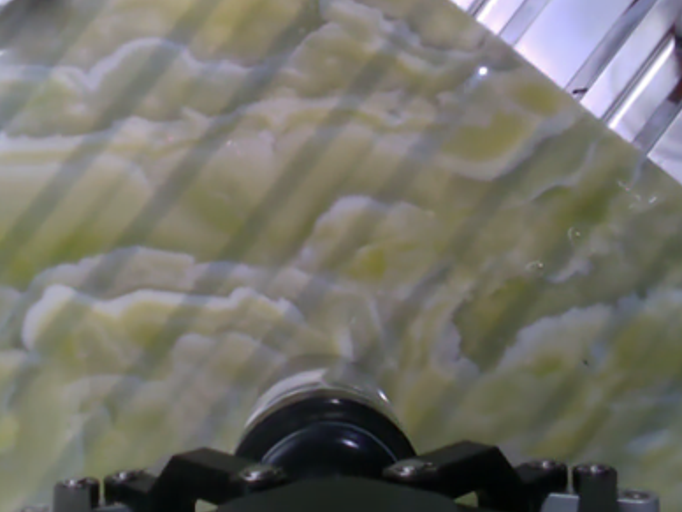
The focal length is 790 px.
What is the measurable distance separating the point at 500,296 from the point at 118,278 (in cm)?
17.3

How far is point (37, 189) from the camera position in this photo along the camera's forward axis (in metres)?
0.357

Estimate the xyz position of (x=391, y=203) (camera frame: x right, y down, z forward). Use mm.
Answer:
(23, -24, 362)

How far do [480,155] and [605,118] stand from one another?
61 millimetres

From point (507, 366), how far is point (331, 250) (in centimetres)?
9.6

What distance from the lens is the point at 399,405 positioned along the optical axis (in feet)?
1.186

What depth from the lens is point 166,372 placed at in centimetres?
35.8

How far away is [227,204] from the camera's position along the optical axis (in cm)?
35.9

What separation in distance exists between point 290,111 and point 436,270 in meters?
0.098

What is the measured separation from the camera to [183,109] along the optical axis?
1.177 ft

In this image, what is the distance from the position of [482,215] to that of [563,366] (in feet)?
0.256

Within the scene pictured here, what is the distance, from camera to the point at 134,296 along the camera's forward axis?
1.174ft

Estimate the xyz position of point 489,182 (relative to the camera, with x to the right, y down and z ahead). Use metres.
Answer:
(0.068, -0.034, 0.363)

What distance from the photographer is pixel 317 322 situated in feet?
1.182

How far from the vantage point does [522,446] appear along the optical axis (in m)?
0.363

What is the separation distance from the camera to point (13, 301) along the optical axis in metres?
0.356

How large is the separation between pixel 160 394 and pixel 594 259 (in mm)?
206

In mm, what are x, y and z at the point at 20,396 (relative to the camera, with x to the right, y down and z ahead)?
(-142, 62, 356)
